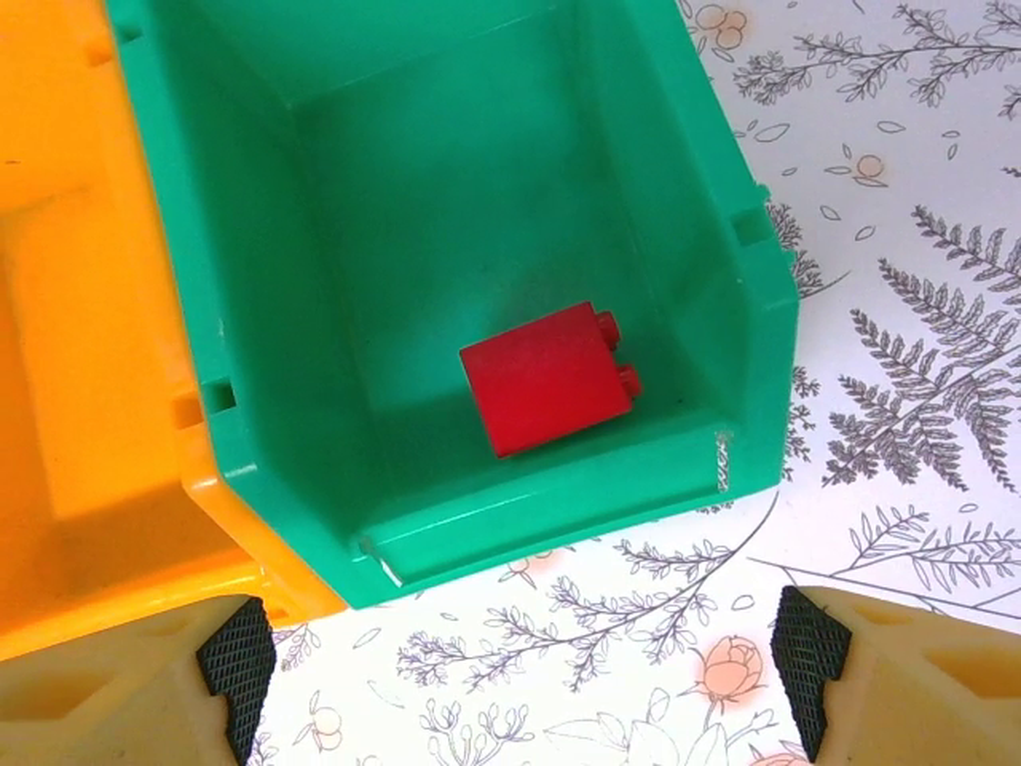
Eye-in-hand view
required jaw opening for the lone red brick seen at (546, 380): 3.9 cm
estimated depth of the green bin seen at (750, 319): 12.3 cm
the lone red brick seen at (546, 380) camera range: 16.7 cm
